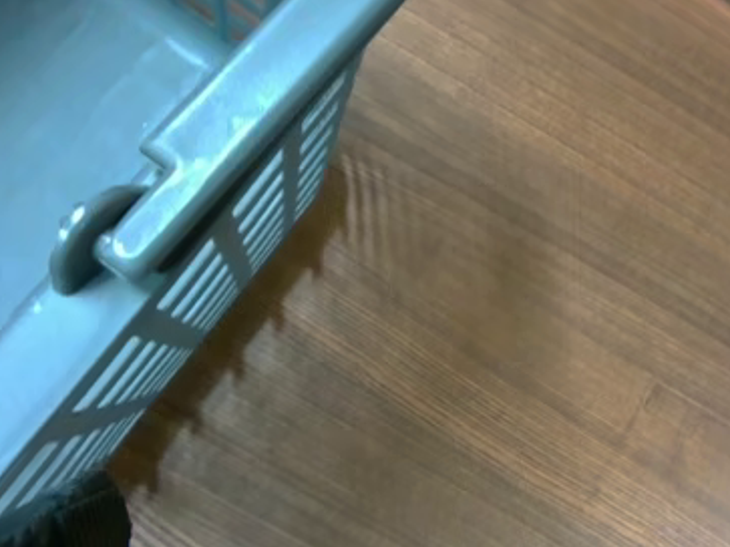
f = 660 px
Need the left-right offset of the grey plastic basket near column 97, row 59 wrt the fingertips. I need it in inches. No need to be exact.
I'd say 8 inches to the left.
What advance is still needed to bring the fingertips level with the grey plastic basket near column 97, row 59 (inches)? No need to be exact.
Looks like 12 inches.
